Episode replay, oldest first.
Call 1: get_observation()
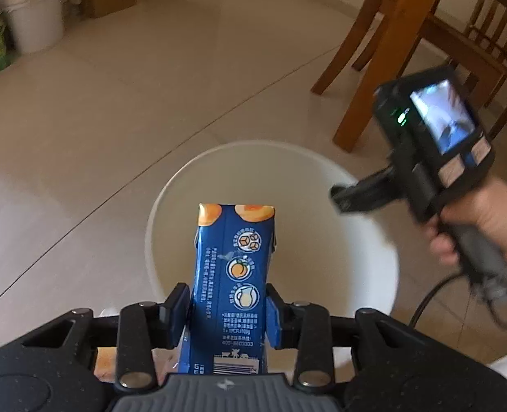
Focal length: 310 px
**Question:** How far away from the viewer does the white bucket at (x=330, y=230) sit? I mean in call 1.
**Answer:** 370mm

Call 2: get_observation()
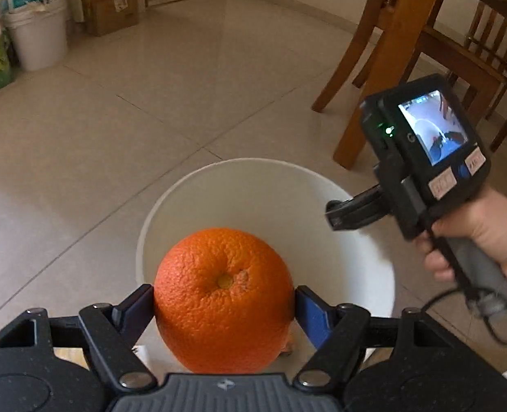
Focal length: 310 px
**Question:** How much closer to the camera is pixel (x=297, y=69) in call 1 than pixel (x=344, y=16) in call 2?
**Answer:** 590mm

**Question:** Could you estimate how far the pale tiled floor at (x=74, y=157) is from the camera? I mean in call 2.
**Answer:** 629mm

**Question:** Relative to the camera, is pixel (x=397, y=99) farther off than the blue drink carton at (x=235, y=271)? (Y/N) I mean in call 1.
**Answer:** Y

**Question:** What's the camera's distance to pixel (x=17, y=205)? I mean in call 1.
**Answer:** 494mm

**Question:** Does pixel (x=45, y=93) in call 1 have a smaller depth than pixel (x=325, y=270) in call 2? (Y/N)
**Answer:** N

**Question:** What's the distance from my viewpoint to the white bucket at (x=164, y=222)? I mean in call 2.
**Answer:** 275mm

